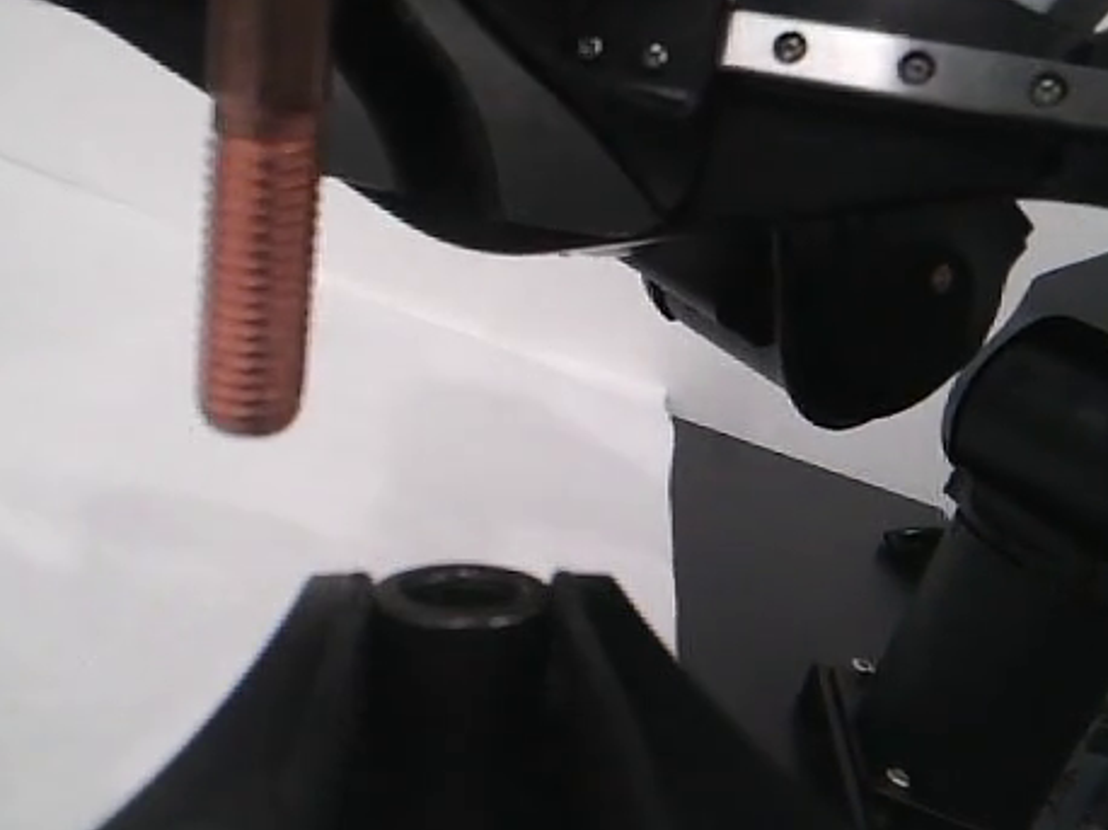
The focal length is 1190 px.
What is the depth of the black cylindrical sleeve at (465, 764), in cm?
10.3
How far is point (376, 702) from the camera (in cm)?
10.2
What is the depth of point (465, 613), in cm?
10.0
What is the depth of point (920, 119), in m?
0.149
